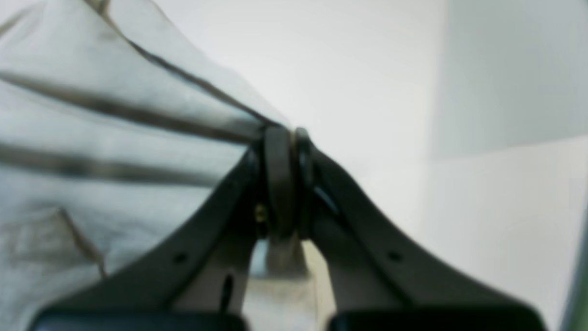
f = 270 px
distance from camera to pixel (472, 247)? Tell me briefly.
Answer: I'd say 16.1 cm.
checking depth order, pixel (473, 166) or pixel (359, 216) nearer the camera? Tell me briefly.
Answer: Pixel (359, 216), it seems.
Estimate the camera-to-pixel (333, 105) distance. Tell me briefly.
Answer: Its depth is about 18.3 cm.
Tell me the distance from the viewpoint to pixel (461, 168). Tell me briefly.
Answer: Approximately 17.2 cm.
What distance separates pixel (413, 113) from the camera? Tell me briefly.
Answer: Its depth is about 18.0 cm.
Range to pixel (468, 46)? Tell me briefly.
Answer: The camera is 18.9 cm from pixel (468, 46).
